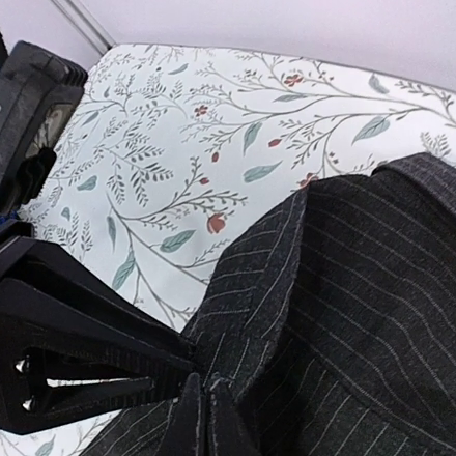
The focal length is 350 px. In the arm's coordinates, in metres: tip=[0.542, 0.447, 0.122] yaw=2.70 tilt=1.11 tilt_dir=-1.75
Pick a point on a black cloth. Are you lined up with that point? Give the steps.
Black cloth: at (363, 320)
Spot straight below the gripper: (290, 395)
Offset right in the image ≈ 0.044 m
Offset up in the image ≈ 0.032 m
Image right, in the arm's axes = (cos(yaw), sin(yaw)) = (cos(2.70), sin(2.70)) = (-0.904, 0.427)
Image up, in the arm's axes = (-sin(yaw), cos(yaw)) = (-0.427, -0.904)
Move = offset right * image right + offset up * image up = 0.044 * (-0.904, 0.427) + 0.032 * (-0.427, -0.904) = (-0.053, -0.010) m
Target = tip + move = (0.542, 0.447) + (-0.053, -0.010) = (0.489, 0.437) m
Length of the move = sqrt((-0.053)^2 + (-0.010)^2) = 0.054 m
Lined up (within 0.02 m)? 0.054 >= 0.02, so no
